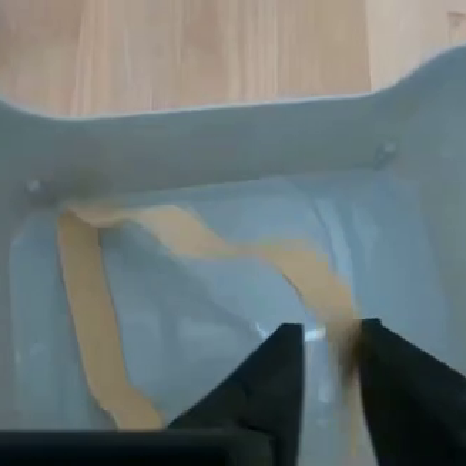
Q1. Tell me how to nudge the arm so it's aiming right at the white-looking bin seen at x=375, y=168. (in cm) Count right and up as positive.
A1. 3.1, 2.0

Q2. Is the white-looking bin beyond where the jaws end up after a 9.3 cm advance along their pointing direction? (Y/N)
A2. Y.

